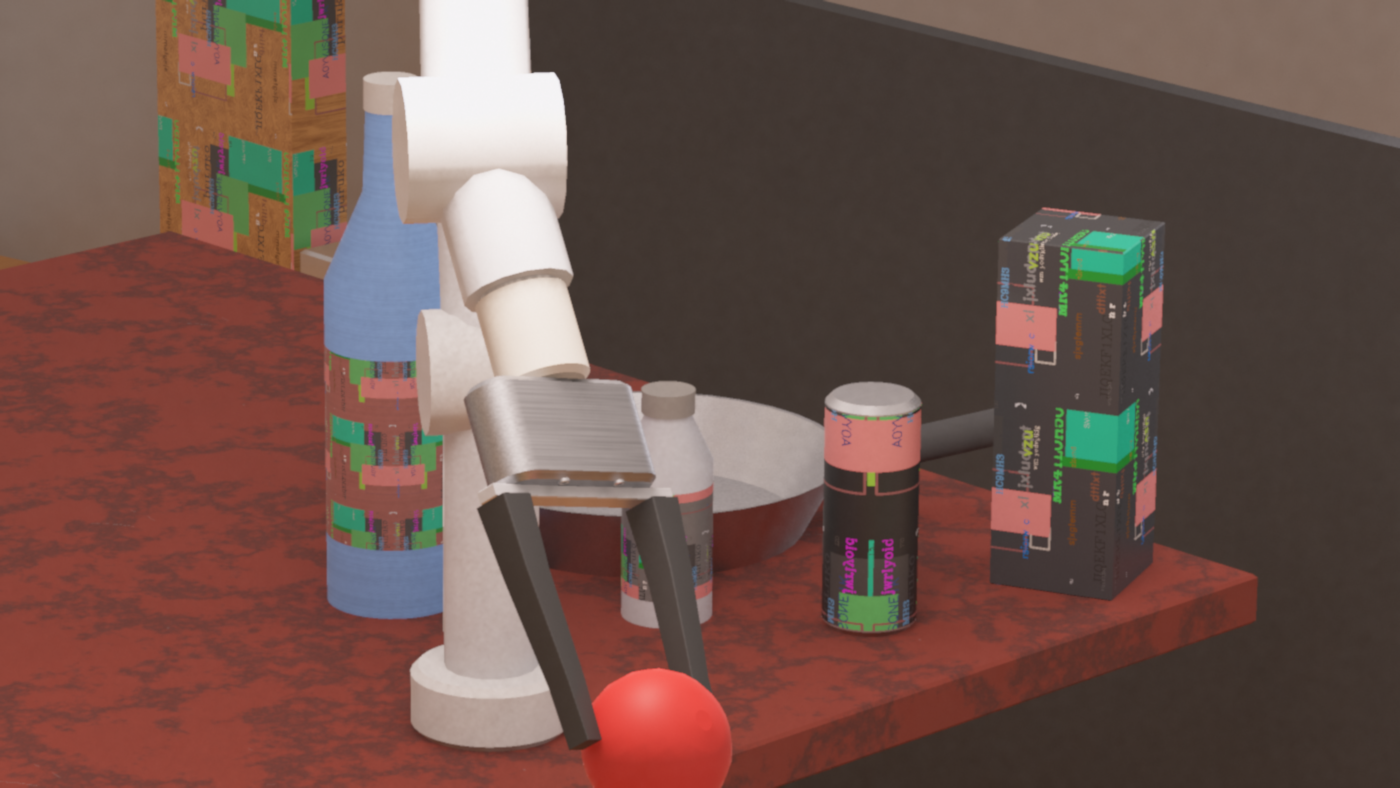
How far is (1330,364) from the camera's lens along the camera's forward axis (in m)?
3.438

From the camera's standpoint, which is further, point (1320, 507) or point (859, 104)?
point (859, 104)

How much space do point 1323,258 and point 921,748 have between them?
0.547 m

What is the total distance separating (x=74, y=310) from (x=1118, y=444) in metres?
0.866

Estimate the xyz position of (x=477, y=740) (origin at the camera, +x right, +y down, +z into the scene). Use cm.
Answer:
(-11.6, 18.1, 281.6)

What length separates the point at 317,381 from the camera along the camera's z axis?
3.447 m

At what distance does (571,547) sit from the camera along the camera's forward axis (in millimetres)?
3079

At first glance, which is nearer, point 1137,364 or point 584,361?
point 584,361

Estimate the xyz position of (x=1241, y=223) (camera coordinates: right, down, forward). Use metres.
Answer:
(0.348, -0.109, 3.469)

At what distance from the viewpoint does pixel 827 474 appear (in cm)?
298.2

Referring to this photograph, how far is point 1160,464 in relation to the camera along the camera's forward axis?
3.563 metres

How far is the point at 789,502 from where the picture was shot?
309.1 centimetres

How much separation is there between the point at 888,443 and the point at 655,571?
58.9 centimetres

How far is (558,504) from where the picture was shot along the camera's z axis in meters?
2.362

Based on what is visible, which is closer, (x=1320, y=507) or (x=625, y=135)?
(x=1320, y=507)

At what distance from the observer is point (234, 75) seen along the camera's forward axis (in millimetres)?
6352

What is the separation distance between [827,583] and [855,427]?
0.097 meters

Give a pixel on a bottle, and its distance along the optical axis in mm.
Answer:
[380, 397], 2979 mm
